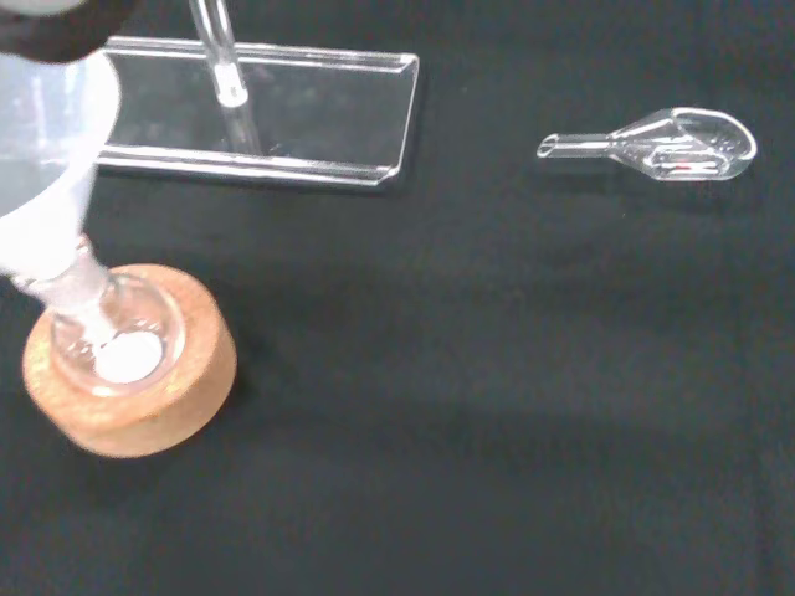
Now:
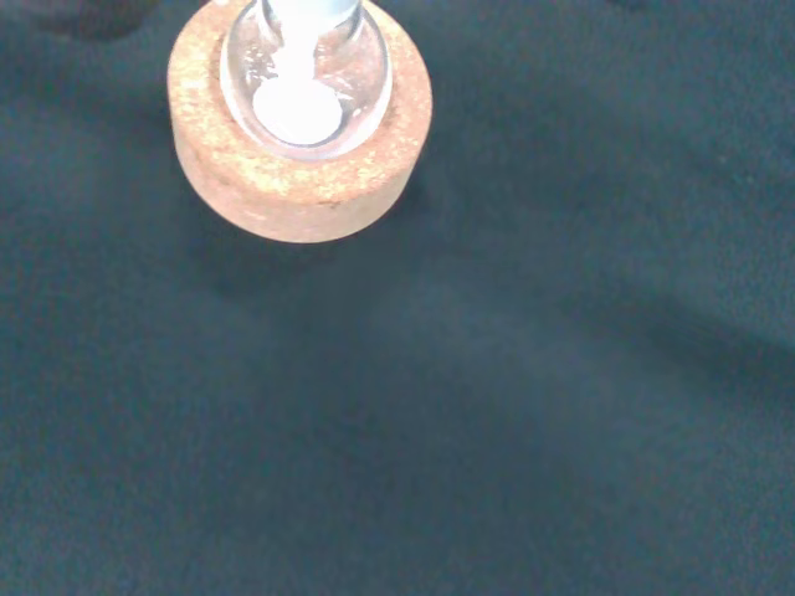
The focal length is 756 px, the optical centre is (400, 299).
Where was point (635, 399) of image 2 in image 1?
[444, 497]
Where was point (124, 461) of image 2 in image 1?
out of view
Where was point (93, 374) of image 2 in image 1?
out of view
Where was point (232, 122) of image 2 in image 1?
[71, 384]
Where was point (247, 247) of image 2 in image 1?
[113, 469]
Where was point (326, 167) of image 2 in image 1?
[141, 393]
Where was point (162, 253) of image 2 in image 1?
[49, 493]
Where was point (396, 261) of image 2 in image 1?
[231, 444]
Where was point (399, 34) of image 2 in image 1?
[189, 281]
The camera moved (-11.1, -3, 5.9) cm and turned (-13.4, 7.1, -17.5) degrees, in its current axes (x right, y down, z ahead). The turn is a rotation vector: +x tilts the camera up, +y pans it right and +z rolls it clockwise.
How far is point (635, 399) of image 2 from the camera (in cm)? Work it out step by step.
Match in image 1: (444, 497)
Lens distortion: small
Without the rotation = (444, 497) rotated by (13.4, -7.1, 17.5) degrees = (318, 309)
Parallax in x = 318 - 635 = -317 px
Pixels from centre = 318 - 400 = -82 px
Depth = (focal length * move right - pixels from centre * move ahead) / parallax = (756 * (-11.1) - (-82) * 5.9) / (-317) = (-8391.6 - (-483.8)) / (-317) = -7907.8 / (-317) = 24.9 cm
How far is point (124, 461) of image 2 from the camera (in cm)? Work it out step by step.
Match in image 1: out of view, so can't triangulate
Estimated depth ≈ 21.0 cm
